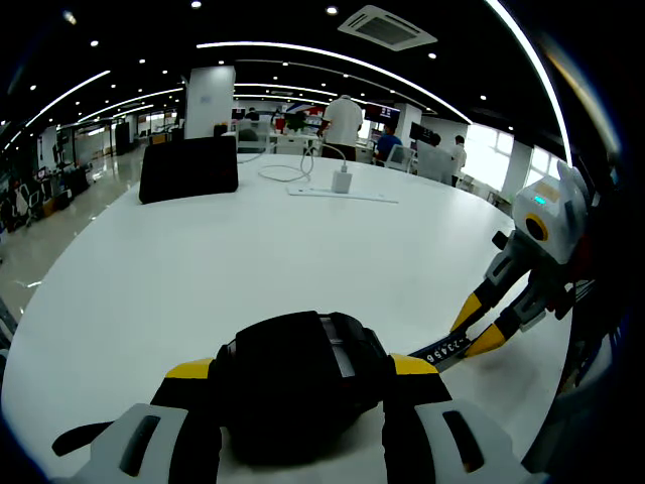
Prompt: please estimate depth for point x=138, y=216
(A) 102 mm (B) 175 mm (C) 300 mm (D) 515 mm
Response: C

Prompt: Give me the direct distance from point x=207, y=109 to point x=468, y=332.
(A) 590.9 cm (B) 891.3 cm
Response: A

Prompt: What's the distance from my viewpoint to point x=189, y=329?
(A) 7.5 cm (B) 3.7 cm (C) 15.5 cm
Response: C

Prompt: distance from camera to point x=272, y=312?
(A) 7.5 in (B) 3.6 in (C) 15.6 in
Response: A

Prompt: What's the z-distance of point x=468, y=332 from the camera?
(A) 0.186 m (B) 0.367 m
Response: A

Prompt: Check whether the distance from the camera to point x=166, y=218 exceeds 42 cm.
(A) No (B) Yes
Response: A

